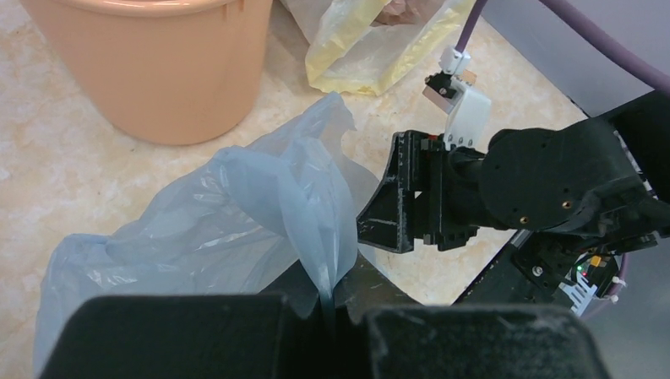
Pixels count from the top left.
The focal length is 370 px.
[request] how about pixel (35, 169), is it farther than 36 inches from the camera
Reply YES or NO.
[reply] NO
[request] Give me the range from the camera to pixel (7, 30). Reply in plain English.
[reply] Close to 18.3 inches.
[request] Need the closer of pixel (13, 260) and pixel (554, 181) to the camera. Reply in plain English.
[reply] The closer one is pixel (554, 181).
